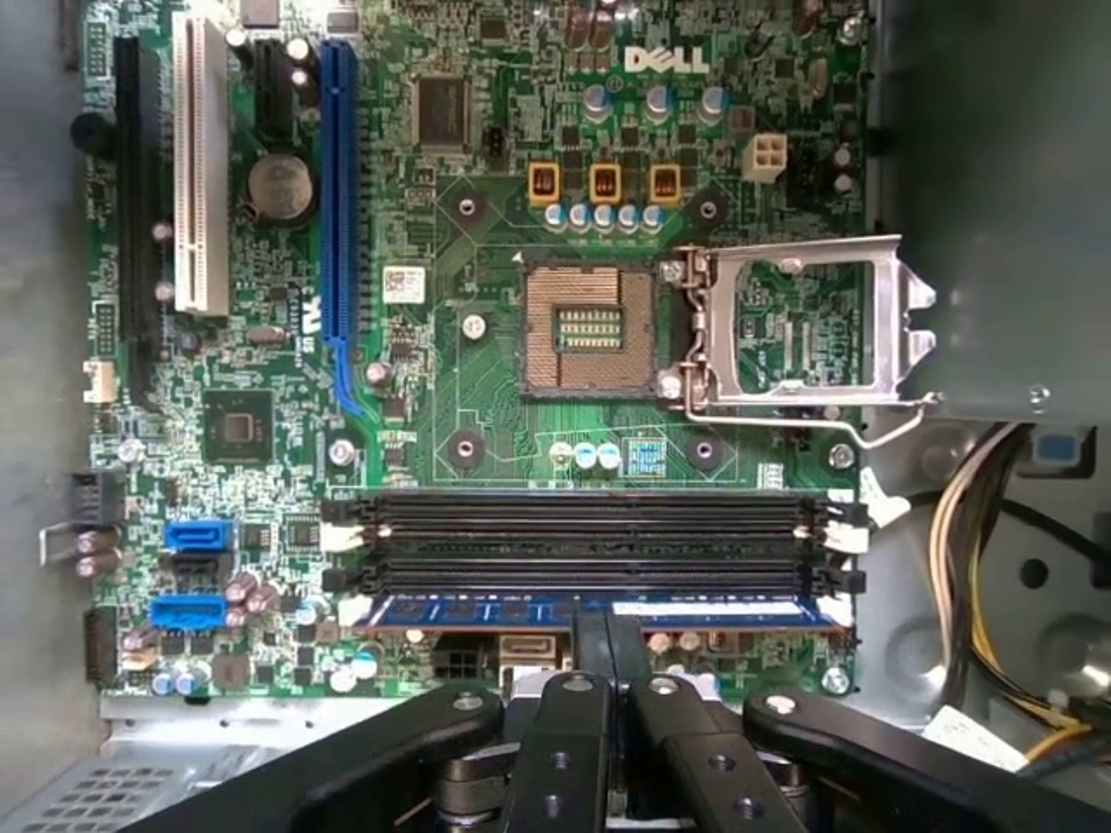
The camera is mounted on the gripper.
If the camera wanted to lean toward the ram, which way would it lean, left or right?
right
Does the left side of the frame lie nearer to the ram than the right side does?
no
